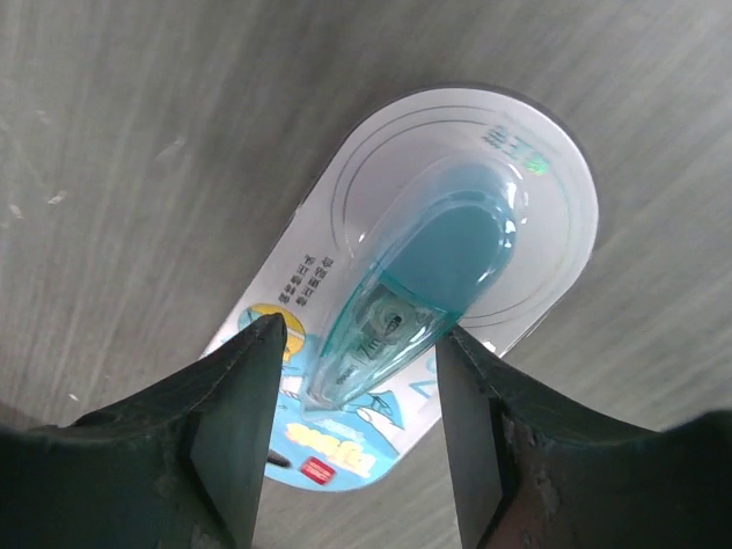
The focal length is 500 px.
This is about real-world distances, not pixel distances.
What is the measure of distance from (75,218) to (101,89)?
0.150 feet

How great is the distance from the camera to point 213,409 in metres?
0.084

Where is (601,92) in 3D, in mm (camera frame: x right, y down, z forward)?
(51, -40, 109)

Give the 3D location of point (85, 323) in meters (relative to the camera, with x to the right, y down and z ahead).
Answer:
(-0.104, 0.018, 0.184)

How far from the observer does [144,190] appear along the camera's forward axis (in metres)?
0.148

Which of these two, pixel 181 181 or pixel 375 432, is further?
pixel 375 432

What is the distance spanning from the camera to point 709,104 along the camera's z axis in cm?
10.6

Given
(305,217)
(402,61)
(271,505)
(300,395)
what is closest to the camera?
(402,61)

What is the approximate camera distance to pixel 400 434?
176 millimetres

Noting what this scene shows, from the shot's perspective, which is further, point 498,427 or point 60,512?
point 498,427

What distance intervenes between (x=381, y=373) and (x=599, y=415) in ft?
0.282

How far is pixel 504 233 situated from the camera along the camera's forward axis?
0.414 feet

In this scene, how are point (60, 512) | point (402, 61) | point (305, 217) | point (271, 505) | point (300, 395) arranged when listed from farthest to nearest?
point (271, 505)
point (300, 395)
point (305, 217)
point (402, 61)
point (60, 512)

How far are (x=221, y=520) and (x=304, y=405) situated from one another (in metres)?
0.088

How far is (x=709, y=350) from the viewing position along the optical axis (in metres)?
0.135

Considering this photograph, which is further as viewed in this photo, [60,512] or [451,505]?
[451,505]

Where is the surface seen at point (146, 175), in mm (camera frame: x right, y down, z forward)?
(-64, -29, 145)

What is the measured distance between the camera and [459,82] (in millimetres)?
114

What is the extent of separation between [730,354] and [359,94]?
0.120 m

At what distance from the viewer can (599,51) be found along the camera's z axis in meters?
0.105

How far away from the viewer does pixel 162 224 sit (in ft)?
0.502

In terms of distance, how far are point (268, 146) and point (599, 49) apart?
0.266ft

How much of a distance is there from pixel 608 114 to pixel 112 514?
0.384 ft
